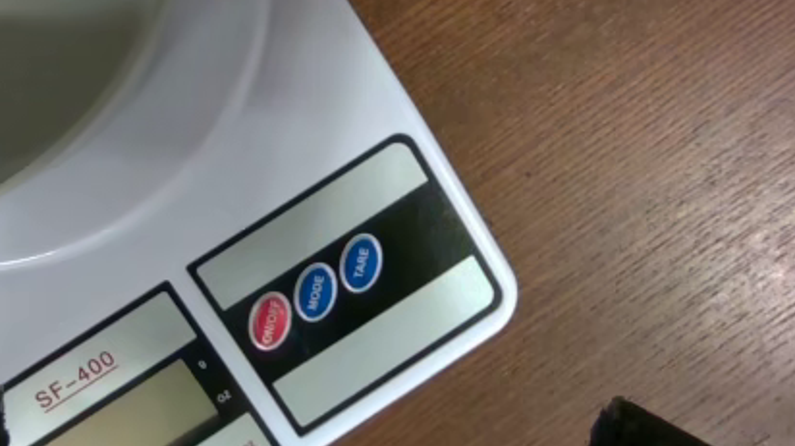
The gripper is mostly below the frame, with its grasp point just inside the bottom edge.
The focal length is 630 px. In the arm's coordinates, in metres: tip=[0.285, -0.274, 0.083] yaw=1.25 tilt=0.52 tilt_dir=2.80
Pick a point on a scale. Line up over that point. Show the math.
Scale: at (219, 284)
Spot straight below the gripper: (300, 350)
Error right in the picture ≈ -0.021 m
Error up in the picture ≈ 0.017 m
Picture right, in the arm's axes = (cos(yaw), sin(yaw)) = (cos(1.25), sin(1.25)) = (0.315, 0.949)
Picture up, in the arm's axes = (-sin(yaw), cos(yaw)) = (-0.949, 0.315)
Move = error right * picture right + error up * picture up = -0.021 * (0.315, 0.949) + 0.017 * (-0.949, 0.315) = (-0.023, -0.015) m
New position = tip + move = (0.285, -0.274) + (-0.023, -0.015) = (0.262, -0.289) m
Distance to move = sqrt((-0.023)^2 + (-0.015)^2) = 0.027 m
Lined up before the move (within 0.02 m)? 0.027 >= 0.02, so no
